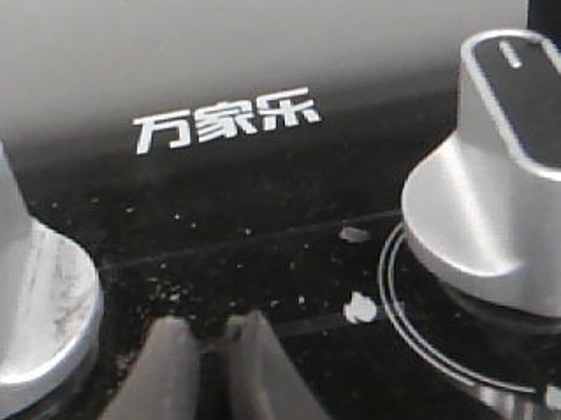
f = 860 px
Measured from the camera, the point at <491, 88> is six inches away.
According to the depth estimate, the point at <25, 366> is five inches from the camera.
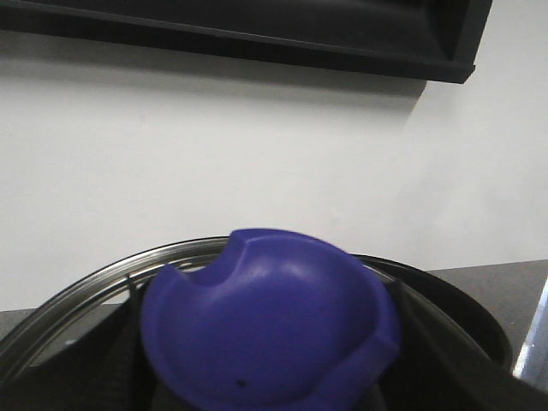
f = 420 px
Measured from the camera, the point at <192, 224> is twenty-one inches away.
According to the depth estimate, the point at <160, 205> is twenty inches from the camera.
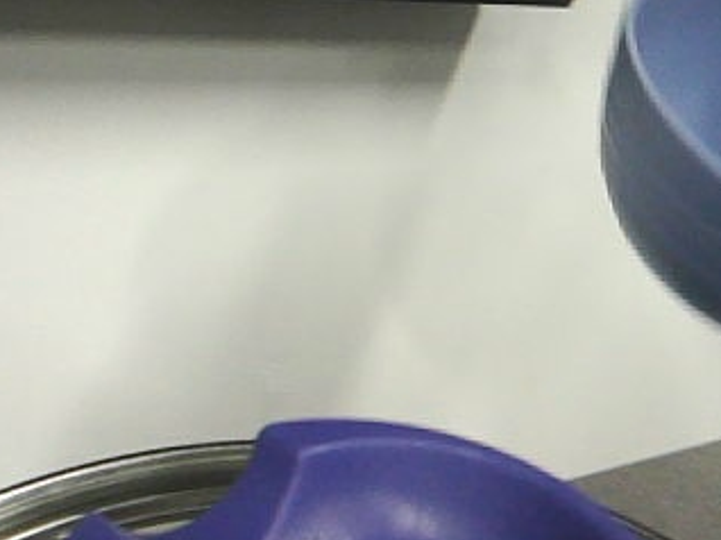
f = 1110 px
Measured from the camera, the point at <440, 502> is five inches away.
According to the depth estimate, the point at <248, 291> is twenty-one inches from the camera.
